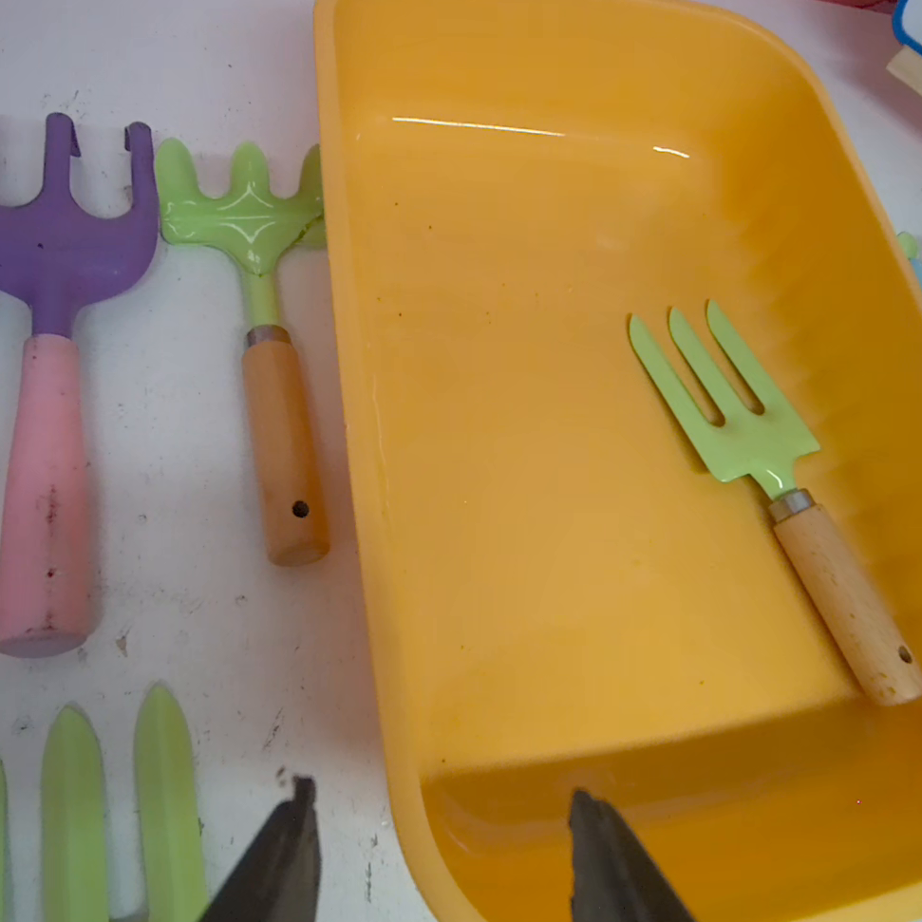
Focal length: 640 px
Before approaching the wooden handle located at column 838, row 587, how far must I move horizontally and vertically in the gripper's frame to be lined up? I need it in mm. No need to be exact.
Right by 168 mm, down by 72 mm.
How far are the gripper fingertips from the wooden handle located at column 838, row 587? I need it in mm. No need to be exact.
Approximately 241 mm.
